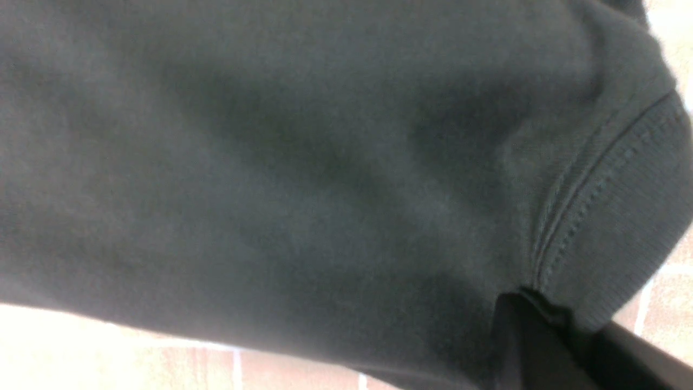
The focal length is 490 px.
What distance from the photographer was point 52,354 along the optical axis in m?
0.185

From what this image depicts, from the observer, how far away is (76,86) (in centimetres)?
14.8

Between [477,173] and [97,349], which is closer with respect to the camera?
[477,173]

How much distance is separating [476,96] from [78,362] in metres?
0.171

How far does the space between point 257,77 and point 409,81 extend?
4.3 centimetres

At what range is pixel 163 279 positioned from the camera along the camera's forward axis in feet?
0.501

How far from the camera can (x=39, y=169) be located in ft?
0.504

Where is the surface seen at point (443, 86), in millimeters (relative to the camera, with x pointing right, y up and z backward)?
(23, 32, -133)

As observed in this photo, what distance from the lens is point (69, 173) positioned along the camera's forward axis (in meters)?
0.153

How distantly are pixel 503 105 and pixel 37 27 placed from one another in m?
0.135

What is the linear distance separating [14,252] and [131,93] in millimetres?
64

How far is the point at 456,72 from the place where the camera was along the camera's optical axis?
131 millimetres

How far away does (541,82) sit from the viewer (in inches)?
4.88

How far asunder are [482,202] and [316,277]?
52mm

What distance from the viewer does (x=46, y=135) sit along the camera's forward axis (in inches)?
5.96

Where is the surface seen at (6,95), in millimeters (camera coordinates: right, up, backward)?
(-106, 33, -149)

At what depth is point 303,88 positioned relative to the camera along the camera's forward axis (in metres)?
0.140

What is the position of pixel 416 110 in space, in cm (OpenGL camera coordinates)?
(1.7, 2.6, -13.6)
